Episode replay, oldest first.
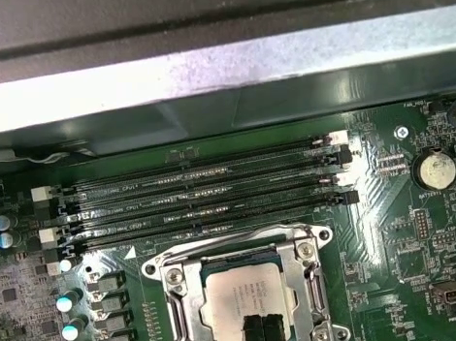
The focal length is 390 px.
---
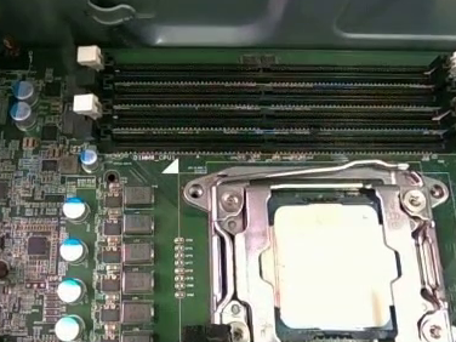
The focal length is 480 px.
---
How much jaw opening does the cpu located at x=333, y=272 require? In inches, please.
1.7 in.
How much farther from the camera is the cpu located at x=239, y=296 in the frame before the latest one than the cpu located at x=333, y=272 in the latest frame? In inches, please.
1.2 in.
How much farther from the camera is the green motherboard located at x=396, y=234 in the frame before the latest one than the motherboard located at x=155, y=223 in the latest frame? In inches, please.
1.2 in.
